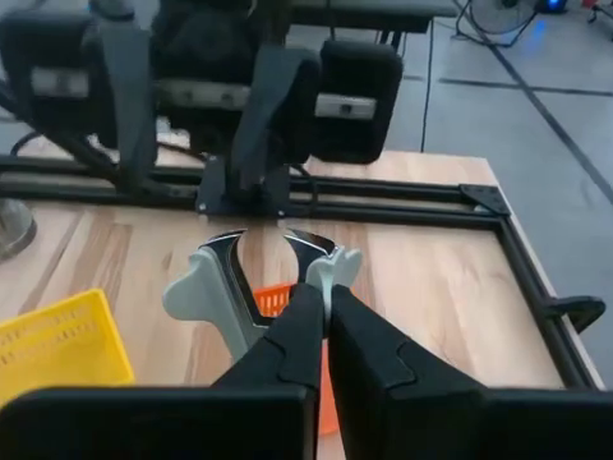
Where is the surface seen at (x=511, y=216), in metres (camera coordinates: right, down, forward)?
(0.296, -0.019, 0.615)

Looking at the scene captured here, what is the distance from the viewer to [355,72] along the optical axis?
0.201m

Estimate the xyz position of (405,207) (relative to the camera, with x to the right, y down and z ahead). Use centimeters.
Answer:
(14.2, -3.2, 60.6)

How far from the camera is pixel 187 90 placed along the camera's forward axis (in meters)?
0.205

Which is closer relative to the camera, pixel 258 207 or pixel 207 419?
pixel 207 419

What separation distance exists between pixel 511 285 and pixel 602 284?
156.4cm

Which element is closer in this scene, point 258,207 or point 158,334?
point 158,334

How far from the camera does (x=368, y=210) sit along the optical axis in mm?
594

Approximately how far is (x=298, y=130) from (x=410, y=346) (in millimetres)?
150

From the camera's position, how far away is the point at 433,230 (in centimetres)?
60.2

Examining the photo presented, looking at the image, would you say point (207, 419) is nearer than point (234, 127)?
Yes

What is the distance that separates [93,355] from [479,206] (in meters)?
0.543

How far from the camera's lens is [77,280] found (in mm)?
472

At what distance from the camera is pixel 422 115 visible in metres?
2.602

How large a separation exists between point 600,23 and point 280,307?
17.206ft

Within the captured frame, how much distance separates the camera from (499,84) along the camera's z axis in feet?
9.987

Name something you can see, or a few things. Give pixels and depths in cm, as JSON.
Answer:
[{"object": "staple remover", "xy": [221, 293], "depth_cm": 11.9}]

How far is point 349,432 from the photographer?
0.080 m
